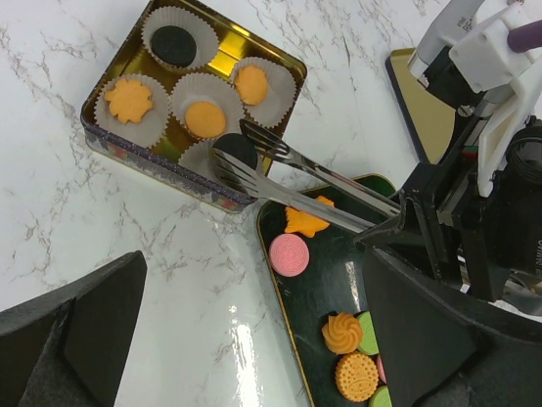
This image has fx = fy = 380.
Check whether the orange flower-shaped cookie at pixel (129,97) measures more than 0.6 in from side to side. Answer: yes
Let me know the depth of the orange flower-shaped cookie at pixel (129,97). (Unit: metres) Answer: 0.359 m
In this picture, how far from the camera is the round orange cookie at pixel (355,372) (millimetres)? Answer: 388 mm
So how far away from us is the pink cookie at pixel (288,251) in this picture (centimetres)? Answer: 39.7 cm
